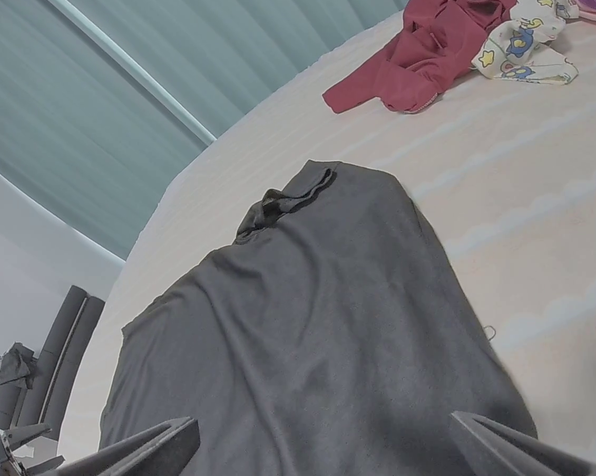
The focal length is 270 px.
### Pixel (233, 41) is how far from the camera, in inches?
50.9in

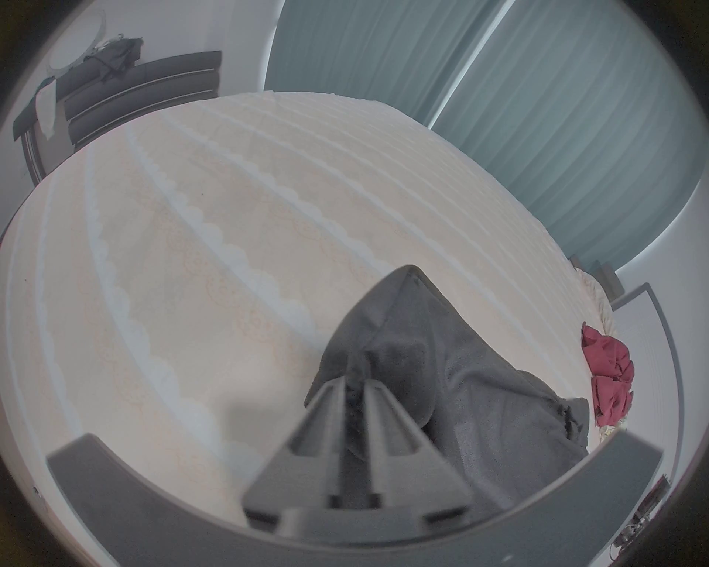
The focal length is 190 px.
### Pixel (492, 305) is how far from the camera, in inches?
7.2in

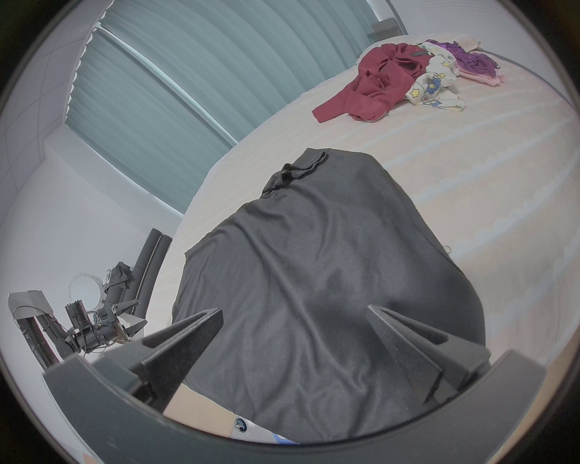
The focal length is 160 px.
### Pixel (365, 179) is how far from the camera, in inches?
8.0in

